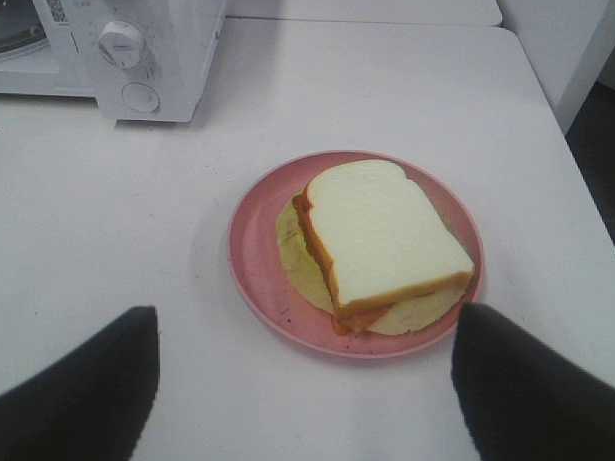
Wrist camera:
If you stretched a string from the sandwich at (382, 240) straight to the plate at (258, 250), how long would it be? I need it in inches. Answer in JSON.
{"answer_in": 4.4}

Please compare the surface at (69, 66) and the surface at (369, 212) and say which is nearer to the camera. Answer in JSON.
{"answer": "surface at (369, 212)"}

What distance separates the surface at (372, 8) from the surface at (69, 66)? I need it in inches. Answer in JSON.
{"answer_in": 17.1}

